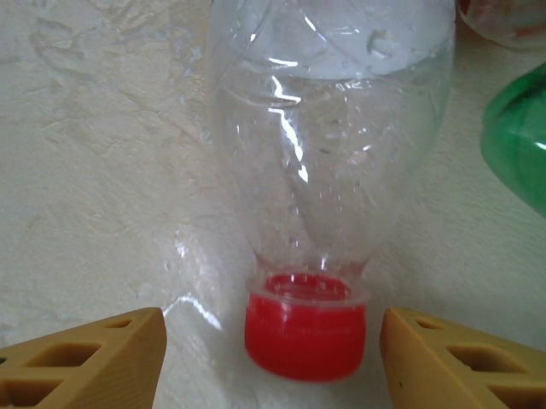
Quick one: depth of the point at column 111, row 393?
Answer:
0.066 metres.
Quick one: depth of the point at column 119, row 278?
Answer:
0.137 metres.
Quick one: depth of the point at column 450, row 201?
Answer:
0.107 metres.
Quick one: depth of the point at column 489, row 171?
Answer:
0.105 metres.
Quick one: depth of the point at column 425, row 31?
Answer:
0.108 metres.
